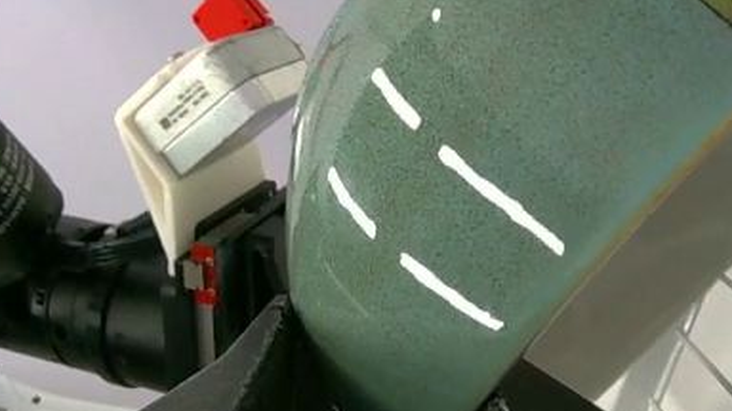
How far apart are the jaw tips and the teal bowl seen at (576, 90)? 0.078 m
